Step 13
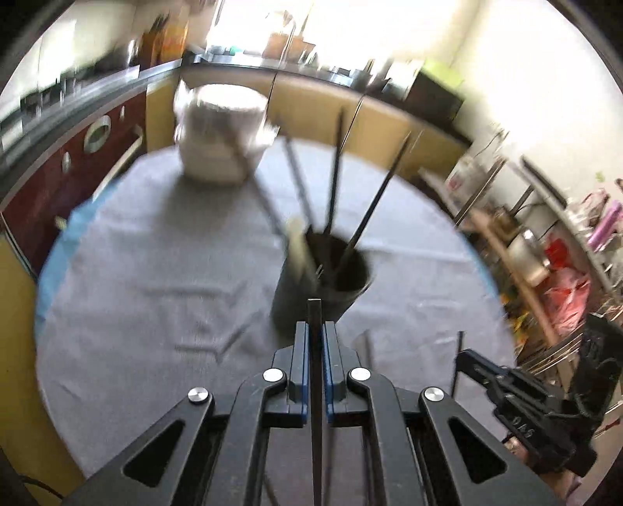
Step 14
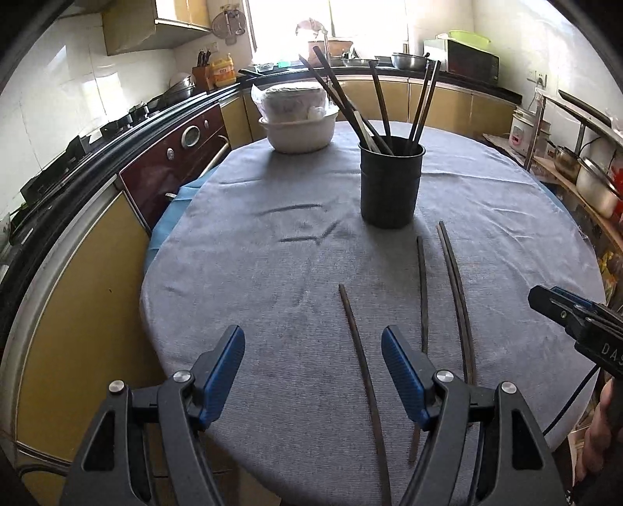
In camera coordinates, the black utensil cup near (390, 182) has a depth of 250 millimeters.
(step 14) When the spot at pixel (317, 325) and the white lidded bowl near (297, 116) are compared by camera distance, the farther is the white lidded bowl near (297, 116).
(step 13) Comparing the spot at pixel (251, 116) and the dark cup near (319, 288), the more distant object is the spot at pixel (251, 116).
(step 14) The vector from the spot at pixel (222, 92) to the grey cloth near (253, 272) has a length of 840 millimeters.
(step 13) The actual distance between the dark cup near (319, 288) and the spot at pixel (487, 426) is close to 373 millimeters.
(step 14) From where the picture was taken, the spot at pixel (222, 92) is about 690 millimeters away.
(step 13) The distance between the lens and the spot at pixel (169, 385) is 191 millimeters.
